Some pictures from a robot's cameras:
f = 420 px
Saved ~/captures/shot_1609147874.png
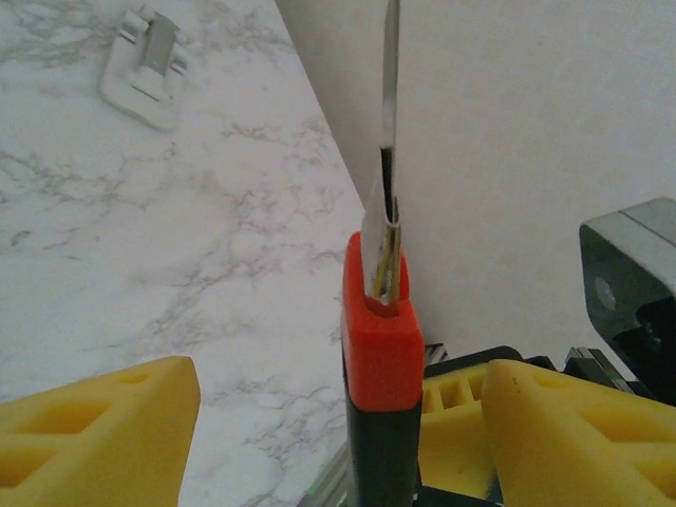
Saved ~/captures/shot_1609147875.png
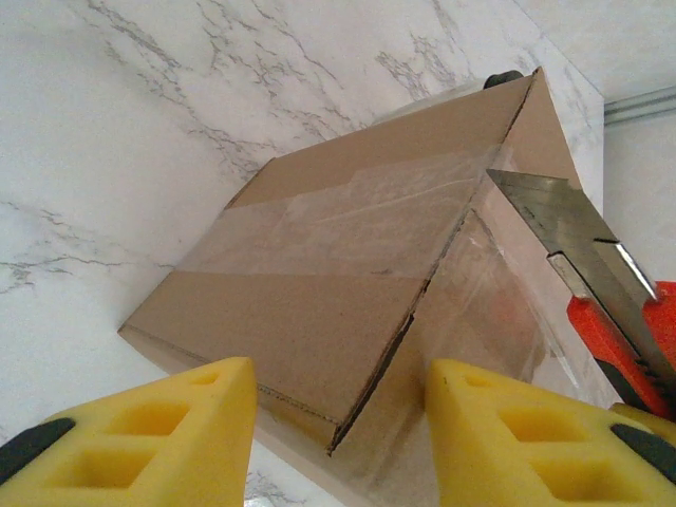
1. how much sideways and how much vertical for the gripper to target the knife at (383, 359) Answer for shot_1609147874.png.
right 7 mm, up 23 mm
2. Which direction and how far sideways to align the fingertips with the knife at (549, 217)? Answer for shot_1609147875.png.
right 49 mm
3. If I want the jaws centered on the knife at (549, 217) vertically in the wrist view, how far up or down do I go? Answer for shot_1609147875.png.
up 32 mm
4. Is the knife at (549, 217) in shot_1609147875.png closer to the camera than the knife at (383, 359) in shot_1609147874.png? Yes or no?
no
